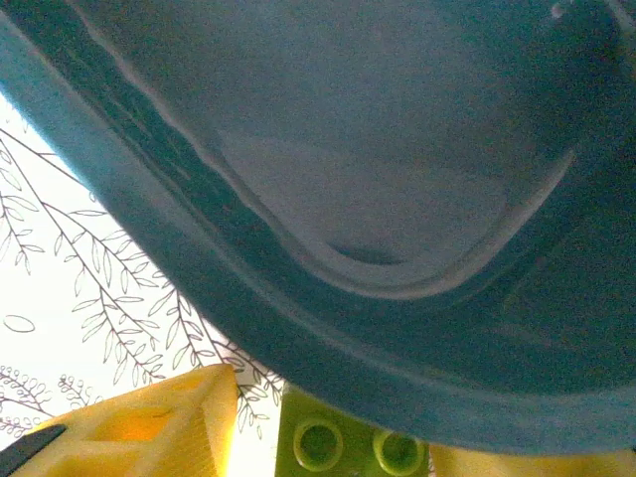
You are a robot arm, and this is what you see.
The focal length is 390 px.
- sensor-to-lime green brick at 348,442 distance: 78 millimeters
- farther one between point 222,35 and point 224,449: point 222,35
- point 202,17 z-depth: 110 millimeters
- 3D dist the lime green brick at 348,442 to point 224,449: 28 millimeters
- point 374,276 depth value: 101 millimeters
- range to point 113,374: 95 millimeters
- camera-to-point 121,325 distance: 97 millimeters
